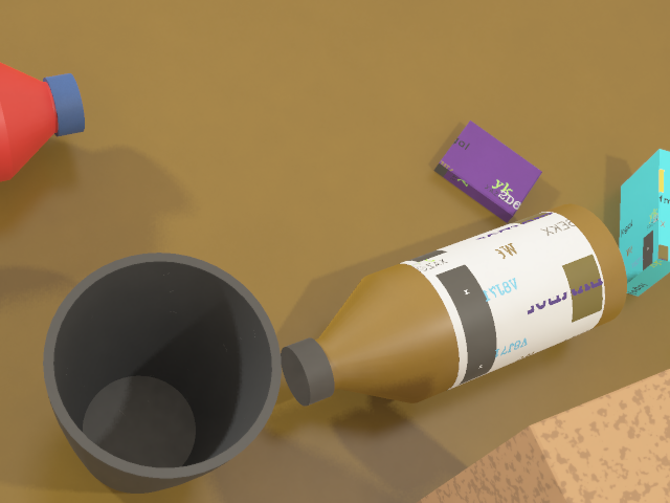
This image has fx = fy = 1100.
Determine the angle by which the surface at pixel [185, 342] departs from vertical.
10°
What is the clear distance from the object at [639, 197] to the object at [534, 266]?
0.04m
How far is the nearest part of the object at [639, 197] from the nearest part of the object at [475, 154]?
0.05m
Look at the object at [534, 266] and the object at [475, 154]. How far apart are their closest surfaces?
0.02m
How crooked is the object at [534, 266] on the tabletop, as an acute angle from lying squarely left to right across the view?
26°
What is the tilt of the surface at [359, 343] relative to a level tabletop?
31°
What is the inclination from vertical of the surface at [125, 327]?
10°
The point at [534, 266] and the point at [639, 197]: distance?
0.13m
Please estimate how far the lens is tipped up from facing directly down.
29°
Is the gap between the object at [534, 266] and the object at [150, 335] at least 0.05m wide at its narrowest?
No
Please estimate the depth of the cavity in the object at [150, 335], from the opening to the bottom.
0.10m
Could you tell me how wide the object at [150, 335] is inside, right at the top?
0.09m
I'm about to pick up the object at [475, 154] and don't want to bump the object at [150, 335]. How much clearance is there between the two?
0.19m
